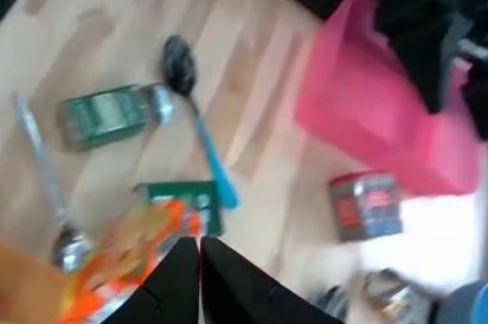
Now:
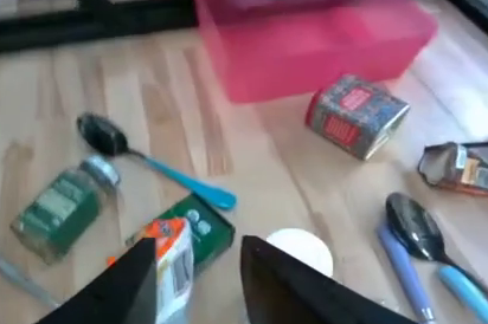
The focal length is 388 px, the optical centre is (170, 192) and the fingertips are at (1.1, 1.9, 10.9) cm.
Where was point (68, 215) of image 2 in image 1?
[112, 129]
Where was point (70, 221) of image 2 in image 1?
[109, 133]
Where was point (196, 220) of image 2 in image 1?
[203, 205]
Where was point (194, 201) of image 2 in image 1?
[211, 190]
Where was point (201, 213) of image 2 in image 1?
[210, 202]
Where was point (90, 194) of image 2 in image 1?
[141, 123]
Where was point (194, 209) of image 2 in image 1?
[207, 195]
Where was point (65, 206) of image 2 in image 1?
[116, 121]
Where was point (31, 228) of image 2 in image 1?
[77, 118]
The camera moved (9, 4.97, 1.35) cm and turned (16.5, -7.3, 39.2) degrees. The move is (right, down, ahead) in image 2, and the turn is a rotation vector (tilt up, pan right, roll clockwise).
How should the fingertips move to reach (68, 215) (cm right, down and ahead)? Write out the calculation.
Match in image 1: (112, 129)
Lens distortion: small
With the camera's turn undone = (112, 129) rotated by (-16.5, 7.3, -39.2) degrees = (169, 268)
Parallax in x = 169 − 68 = 101 px
Pixels from centre = 169 − 170 = -1 px
Depth = (focal length × move right − pixels from centre × move ahead) / parallax = (388 × 9 − (-1) × 1.35) / 101 = (3492 − (-1.35)) / 101 = 3493.35 / 101 = 34.6 cm
Right of the camera = (x − centre x) × depth / focal length = (68 − 170) × 34.6 / 388 = -9.1 cm
Down from the camera = (y − centre y) × depth / focal length = (215 − 192) × 34.6 / 388 = 2.1 cm
From the fingertips = (right, down, depth) − fingertips = (-9.1, 2.1, 34.6) − (1.1, 1.9, 10.9) = (-10.2, 0.2, 23.7) cm
Between the fingers? no
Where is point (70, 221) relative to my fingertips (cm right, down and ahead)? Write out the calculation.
Match in image 1: (109, 133)
Lens distortion: small
With the camera's turn undone = (109, 133) rotated by (-16.5, 7.3, -39.2) degrees = (169, 273)
Parallax in x = 169 − 70 = 99 px
Pixels from centre = 169 − 170 = -1 px
Depth = (focal length × move right − pixels from centre × move ahead) / parallax = (388 × 9 − (-1) × 1.35) / 99 = (3492 − (-1.35)) / 99 = 3493.35 / 99 = 35.3 cm
Right of the camera = (x − centre x) × depth / focal length = (70 − 170) × 35.3 / 388 = -9.1 cm
Down from the camera = (y − centre y) × depth / focal length = (221 − 192) × 35.3 / 388 = 2.6 cm
From the fingertips = (right, down, depth) − fingertips = (-9.1, 2.6, 35.3) − (1.1, 1.9, 10.9) = (-10.2, 0.7, 24.4) cm
Between the fingers? no
